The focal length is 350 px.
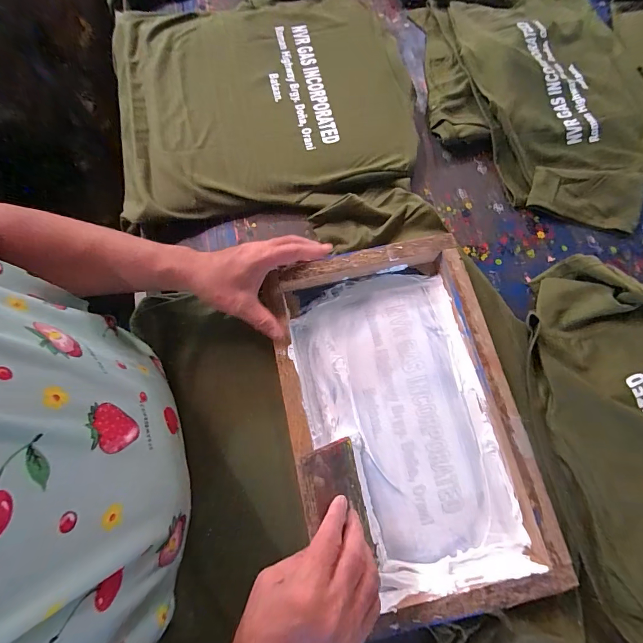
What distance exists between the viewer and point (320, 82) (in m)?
0.588

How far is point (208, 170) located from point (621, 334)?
2.153ft

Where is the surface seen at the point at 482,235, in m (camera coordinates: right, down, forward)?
(0.258, -0.139, 0.551)

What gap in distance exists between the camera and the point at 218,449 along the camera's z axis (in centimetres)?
47.0

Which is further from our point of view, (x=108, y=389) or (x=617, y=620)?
(x=617, y=620)

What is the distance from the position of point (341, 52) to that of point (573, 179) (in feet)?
1.531

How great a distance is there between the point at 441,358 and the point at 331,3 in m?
0.692

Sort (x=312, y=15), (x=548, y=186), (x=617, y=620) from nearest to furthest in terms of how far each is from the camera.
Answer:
(x=617, y=620), (x=548, y=186), (x=312, y=15)

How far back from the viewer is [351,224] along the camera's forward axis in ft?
1.751

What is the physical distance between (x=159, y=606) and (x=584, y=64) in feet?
3.371

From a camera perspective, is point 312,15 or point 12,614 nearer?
point 12,614

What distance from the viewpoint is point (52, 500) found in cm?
25.5

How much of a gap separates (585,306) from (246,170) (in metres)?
0.547

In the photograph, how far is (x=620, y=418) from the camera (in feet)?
1.500

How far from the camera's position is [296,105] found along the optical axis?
0.575 meters

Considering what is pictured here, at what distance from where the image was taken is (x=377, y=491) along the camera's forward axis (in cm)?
45.7

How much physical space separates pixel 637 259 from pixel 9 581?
793 millimetres

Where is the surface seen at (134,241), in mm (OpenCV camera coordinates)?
(-223, -96, 418)

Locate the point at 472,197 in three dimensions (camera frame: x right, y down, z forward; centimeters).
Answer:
(24.8, -20.5, 56.1)

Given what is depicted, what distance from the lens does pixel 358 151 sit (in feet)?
1.829

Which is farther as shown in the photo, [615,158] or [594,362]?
[615,158]

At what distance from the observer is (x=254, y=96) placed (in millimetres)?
581

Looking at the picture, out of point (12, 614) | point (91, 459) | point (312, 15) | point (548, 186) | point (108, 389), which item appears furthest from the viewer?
point (312, 15)
